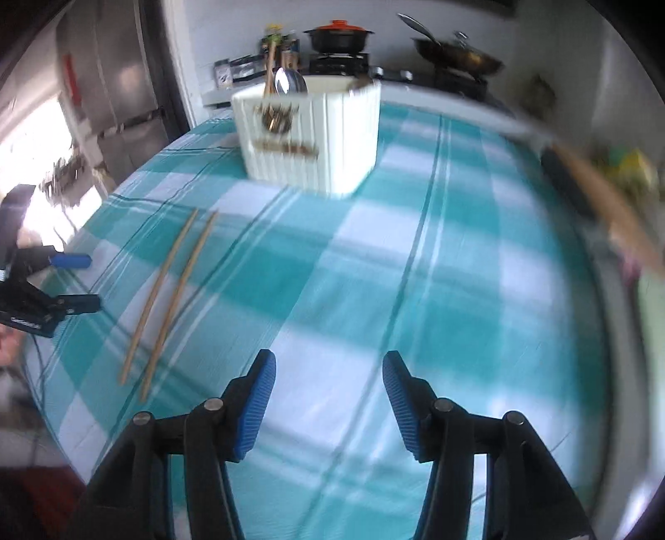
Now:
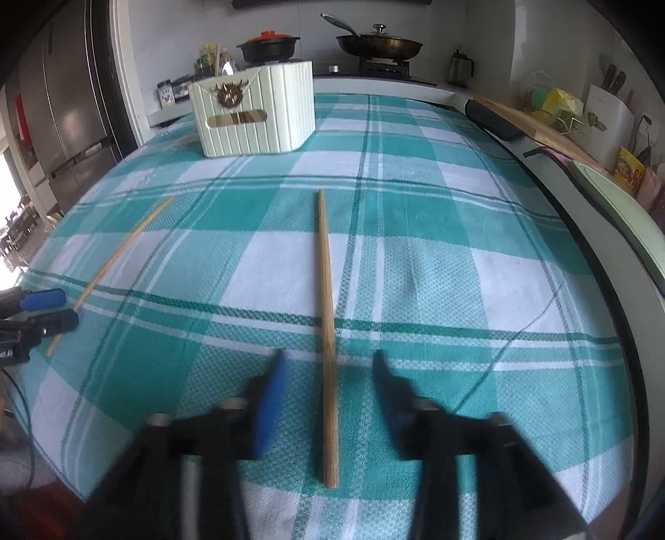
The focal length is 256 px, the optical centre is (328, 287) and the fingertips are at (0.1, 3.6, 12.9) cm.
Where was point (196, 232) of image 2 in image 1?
[223, 302]
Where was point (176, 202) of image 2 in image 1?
[208, 244]
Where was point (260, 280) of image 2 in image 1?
[279, 392]
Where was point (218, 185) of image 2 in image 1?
[255, 233]
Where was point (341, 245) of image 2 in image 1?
[365, 370]
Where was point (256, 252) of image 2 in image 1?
[280, 353]
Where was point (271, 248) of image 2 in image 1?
[295, 353]
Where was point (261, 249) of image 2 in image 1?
[285, 351]
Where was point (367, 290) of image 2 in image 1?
[374, 429]
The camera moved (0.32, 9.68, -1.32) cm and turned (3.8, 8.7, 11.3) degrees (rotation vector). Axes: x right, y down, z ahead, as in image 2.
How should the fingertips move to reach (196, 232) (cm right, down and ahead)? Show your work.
In image 1: (223, 302)
Lens distortion: too large to triangulate
Estimated depth ≈ 20.6 cm
Right of the camera ≈ -11.9 cm
Down from the camera ≈ -4.9 cm
From the fingertips = (right, down, depth) - fingertips = (-11.9, -4.9, 20.6) - (0.1, 3.6, 12.9) = (-12.0, -8.5, 7.7) cm
Between the fingers? no
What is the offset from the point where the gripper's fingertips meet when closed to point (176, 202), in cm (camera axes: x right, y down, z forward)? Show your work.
In image 1: (208, 244)
Lens distortion: too large to triangulate
Estimated depth ≈ 24.4 cm
Right of the camera ≈ -17.4 cm
Down from the camera ≈ -9.7 cm
From the fingertips = (right, down, depth) - fingertips = (-17.4, -9.7, 24.4) - (0.1, 3.6, 12.9) = (-17.5, -13.3, 11.5) cm
Between the fingers? no
